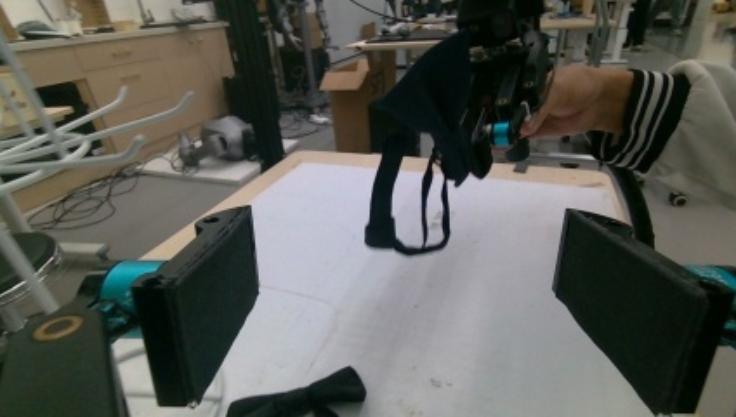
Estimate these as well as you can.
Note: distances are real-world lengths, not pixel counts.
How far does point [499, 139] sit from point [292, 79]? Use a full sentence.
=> The segment joining point [292, 79] and point [499, 139] has a length of 3666 mm.
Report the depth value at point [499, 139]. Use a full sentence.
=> The distance from the camera to point [499, 139] comes out to 240 mm.
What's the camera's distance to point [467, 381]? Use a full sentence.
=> From where the picture was taken, point [467, 381] is about 287 mm away.
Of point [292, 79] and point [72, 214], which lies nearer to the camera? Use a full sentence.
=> Out of point [292, 79] and point [72, 214], closest to the camera is point [72, 214].
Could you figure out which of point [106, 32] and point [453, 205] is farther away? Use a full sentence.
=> In terms of distance to the camera, between point [106, 32] and point [453, 205] the larger belongs to point [106, 32].
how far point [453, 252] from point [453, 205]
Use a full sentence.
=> Point [453, 252] and point [453, 205] are 109 mm apart.
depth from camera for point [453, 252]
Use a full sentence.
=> The range from the camera to point [453, 252] is 431 mm.
